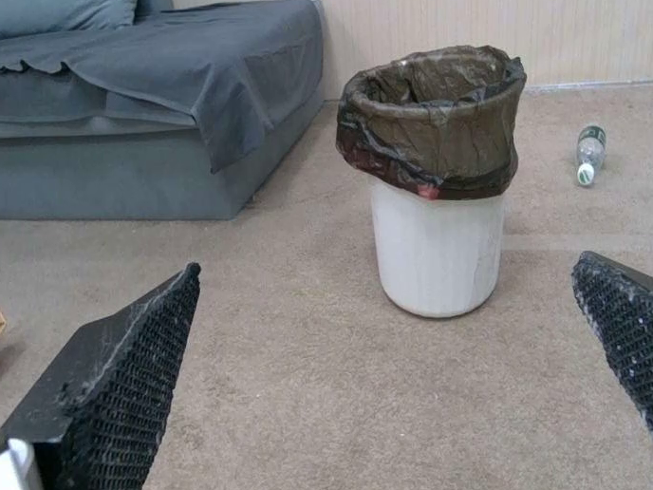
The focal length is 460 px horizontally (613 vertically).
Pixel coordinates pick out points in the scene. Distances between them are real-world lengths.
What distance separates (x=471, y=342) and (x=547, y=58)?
108.7 cm

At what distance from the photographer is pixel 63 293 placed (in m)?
0.870

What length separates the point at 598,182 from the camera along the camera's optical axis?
93.5 cm

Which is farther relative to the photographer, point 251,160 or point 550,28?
point 550,28

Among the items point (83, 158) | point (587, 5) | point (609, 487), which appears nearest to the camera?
point (609, 487)

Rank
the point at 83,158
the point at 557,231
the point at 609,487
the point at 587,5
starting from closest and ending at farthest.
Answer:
the point at 609,487 → the point at 557,231 → the point at 83,158 → the point at 587,5

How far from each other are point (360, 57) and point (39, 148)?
97.2 cm

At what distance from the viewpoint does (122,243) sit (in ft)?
3.263

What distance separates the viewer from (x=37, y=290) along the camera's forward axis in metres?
0.887

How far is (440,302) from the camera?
2.209ft

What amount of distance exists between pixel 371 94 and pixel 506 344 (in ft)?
1.130

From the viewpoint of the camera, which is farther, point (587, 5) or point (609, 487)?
point (587, 5)

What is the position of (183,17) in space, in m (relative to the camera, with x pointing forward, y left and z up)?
(1.360, 0.417, 0.498)

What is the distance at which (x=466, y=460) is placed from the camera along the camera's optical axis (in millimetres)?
491

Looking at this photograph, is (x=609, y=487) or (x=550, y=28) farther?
(x=550, y=28)

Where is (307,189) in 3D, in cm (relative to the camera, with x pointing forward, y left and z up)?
(109.1, 4.5, 9.7)

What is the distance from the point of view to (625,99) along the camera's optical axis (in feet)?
4.203

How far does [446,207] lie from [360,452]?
26.0 cm

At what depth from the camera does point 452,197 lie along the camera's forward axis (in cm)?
58.3

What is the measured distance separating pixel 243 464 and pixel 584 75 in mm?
1403

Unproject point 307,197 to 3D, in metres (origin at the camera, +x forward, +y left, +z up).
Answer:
(1.064, 0.042, 0.082)

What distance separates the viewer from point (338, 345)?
671 mm

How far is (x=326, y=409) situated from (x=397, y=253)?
0.674 ft
